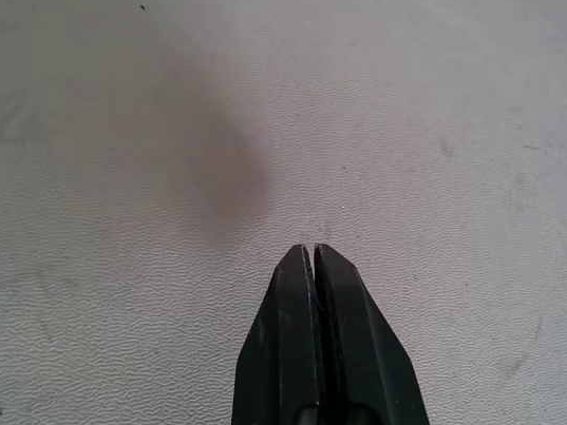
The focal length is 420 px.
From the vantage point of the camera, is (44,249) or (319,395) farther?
(44,249)

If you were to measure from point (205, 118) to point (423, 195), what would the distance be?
0.077m

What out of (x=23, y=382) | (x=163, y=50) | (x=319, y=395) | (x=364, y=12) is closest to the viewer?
(x=319, y=395)

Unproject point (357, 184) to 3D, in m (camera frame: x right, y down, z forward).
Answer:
(0.024, -0.009, 0.135)

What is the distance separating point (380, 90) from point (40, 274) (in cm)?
12.6

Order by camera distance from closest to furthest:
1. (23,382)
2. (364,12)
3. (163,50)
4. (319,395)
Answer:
(319,395), (23,382), (163,50), (364,12)

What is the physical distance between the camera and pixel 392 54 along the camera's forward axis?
0.537ft

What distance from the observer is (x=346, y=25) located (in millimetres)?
161

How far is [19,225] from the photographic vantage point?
0.100m

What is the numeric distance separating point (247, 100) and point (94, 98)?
0.152 feet

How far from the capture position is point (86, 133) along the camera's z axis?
0.112 meters

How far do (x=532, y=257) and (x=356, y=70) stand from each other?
9.2 cm

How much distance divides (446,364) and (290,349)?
2.90 inches

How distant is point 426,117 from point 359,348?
11.3 centimetres

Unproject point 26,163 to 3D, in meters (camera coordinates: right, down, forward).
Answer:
(-0.068, -0.013, 0.105)

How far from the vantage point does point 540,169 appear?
17.0cm

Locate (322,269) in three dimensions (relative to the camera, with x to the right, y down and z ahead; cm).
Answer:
(0.8, 1.1, 8.3)

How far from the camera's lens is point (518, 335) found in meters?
0.135

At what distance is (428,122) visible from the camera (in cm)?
15.6

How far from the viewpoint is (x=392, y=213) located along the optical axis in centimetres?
13.6

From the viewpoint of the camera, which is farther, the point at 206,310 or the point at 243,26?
the point at 243,26

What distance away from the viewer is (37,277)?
9.8cm
